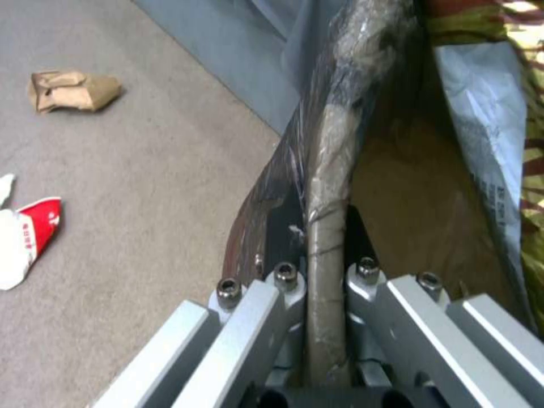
**How much farther from the camera is the spot at [205, 110] than the spot at [68, 349], in m? A rough figure will do.**
0.25 meters

**How much is the distance from the spot at [311, 56] to the spot at [62, 371], in m? A rough figure will do.**
0.46 meters

**The spot at [156, 158]: less than 1 meter from camera?**
yes

